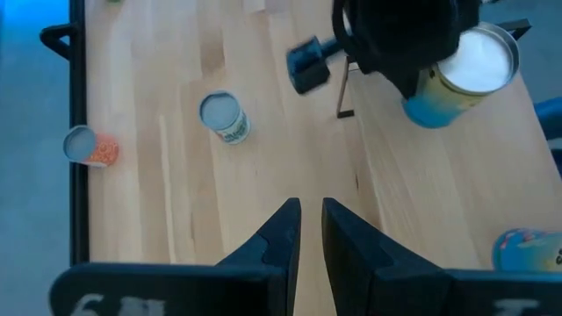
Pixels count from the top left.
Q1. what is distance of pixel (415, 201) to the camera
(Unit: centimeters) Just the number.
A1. 31.5

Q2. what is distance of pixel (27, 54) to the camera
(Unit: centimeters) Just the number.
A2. 167.1

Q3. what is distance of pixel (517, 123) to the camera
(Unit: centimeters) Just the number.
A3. 32.0

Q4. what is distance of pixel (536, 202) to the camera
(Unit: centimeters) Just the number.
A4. 30.1

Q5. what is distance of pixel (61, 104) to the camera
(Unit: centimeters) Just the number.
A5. 157.0

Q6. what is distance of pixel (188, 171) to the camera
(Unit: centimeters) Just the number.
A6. 50.9

